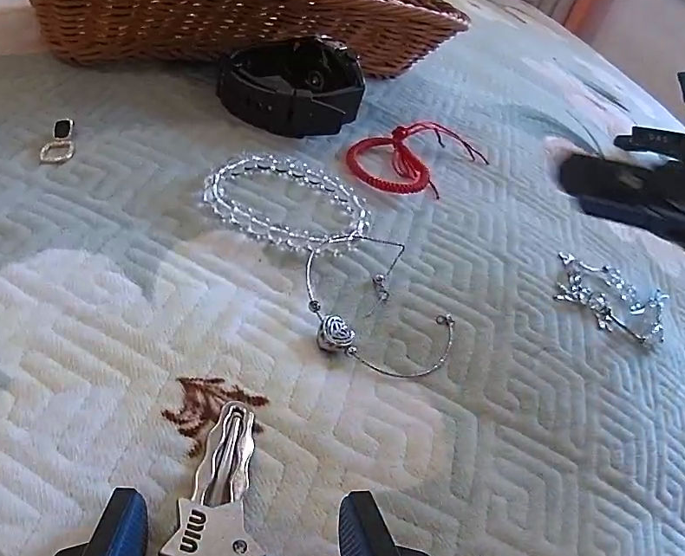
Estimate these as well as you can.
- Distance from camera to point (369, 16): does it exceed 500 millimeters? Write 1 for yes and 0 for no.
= 0
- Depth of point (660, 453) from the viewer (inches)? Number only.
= 8
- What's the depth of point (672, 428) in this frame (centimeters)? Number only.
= 22
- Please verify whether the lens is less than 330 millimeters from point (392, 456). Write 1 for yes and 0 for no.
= 1
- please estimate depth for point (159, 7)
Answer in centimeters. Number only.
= 23
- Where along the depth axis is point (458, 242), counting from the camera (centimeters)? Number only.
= 24
